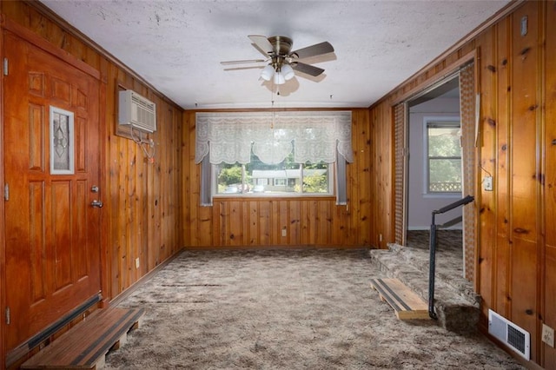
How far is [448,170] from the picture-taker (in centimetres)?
620

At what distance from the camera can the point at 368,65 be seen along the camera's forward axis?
354 cm

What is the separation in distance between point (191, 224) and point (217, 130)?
1.74 m

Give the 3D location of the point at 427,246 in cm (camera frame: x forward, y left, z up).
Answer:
(456, -215, -88)

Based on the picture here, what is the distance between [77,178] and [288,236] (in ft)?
12.1

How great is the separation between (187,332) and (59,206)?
1.42 metres

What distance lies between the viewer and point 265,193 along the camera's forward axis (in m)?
5.77

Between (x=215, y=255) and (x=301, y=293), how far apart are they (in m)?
2.16

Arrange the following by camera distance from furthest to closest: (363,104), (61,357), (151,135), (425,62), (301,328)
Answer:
1. (363,104)
2. (151,135)
3. (425,62)
4. (301,328)
5. (61,357)

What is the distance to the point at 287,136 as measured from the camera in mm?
5602

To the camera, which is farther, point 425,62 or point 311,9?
point 425,62

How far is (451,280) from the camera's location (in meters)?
3.02

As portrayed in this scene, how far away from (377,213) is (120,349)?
4.23m

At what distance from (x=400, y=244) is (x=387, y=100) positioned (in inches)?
86.4

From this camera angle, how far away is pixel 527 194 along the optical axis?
2.16 m

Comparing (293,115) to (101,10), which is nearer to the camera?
(101,10)

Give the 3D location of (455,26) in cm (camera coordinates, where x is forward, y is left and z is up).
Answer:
(261, -146, 130)

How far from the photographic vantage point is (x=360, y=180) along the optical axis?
5668 millimetres

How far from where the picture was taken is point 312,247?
5.64 m

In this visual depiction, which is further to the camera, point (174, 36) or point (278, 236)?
point (278, 236)

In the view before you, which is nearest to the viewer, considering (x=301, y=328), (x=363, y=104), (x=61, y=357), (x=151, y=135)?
(x=61, y=357)

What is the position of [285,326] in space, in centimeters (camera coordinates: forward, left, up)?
(274, -6, -122)

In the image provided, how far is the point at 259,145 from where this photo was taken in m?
5.59
